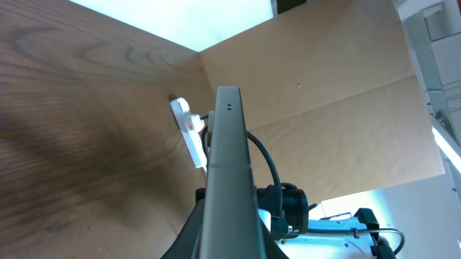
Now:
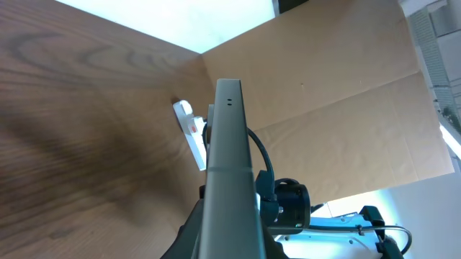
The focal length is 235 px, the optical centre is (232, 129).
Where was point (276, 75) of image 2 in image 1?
[273, 75]
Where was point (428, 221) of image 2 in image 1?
[419, 222]
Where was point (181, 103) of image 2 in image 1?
[178, 101]
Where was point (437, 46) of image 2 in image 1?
[431, 50]
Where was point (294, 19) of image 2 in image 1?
[292, 20]
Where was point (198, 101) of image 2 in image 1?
[195, 99]
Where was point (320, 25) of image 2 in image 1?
[318, 26]
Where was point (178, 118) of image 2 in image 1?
[176, 115]
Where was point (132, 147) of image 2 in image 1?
[129, 143]
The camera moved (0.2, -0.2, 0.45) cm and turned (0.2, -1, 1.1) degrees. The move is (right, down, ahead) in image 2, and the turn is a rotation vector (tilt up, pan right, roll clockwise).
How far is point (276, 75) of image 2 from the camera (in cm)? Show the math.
Same point in image 1: (273, 75)
Lens distortion: small
Corrected for the turn = (273, 75) rotated by (-0.2, 1, -1.1) degrees = (276, 75)
Parallax in x = 276 − 276 = 0 px, too small to triangulate
Estimated depth ≈ 98.8 cm
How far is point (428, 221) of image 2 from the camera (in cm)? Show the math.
Same point in image 1: (419, 222)
Lens distortion: small
Corrected for the turn = (419, 222) rotated by (-0.2, 1, -1.1) degrees = (428, 221)
Parallax in x = 428 − 428 = 0 px, too small to triangulate
Estimated depth ≈ 311.3 cm
